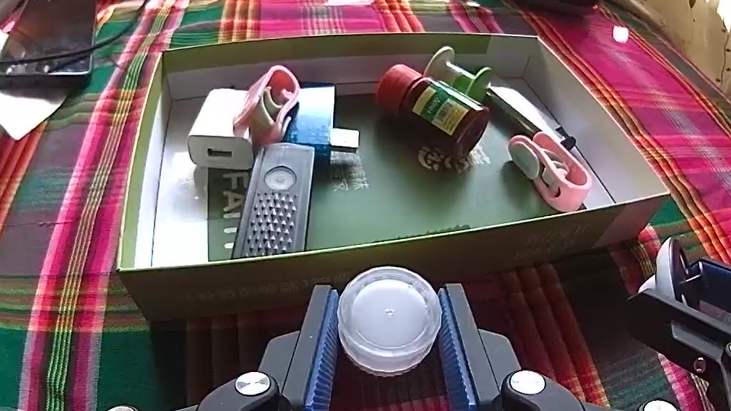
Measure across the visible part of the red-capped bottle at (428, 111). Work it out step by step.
Physical span ~ 2.7 cm
Edges: (418, 130), (444, 84)
Apparent span = sqrt((444 - 418)**2 + (130 - 84)**2) = 53 px
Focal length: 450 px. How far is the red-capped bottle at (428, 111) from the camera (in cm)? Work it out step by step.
Distance = focal length * physical span / apparent span = 450 * 2.7 / 53 = 22.9 cm
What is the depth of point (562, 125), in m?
0.268
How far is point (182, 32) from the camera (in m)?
0.295
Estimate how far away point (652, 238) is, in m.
0.213
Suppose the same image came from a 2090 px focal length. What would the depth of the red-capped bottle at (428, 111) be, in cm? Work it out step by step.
Distance = focal length * physical span / apparent span = 2090 * 2.7 / 53 = 106.5 cm
